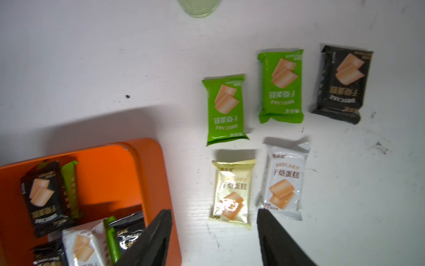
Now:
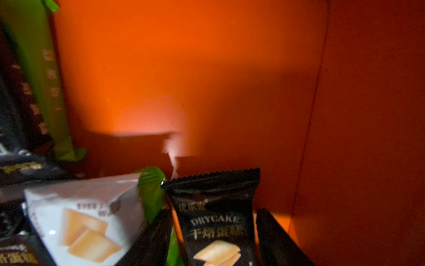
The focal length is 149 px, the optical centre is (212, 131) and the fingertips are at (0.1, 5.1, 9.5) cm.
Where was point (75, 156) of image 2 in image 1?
[79, 215]
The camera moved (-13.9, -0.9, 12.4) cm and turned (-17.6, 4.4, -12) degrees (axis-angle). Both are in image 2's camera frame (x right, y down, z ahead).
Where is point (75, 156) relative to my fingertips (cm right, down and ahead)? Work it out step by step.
Same point in image 1: (79, 215)
Lens distortion: small, but non-square pixels can throw off triangulation
Depth ≈ 8.4 cm
Right of the camera = (x - centre x) * depth / focal length = (75 - 212) * 8.4 / 149 = -7.7 cm
Down from the camera = (y - centre y) * depth / focal length = (156 - 131) * 8.4 / 149 = 1.4 cm
From the fingertips = (right, down, depth) - fingertips = (-7.7, 1.4, 8.4) - (0.1, 5.1, 9.5) = (-7.8, -3.7, -1.1) cm
Between the fingers? no
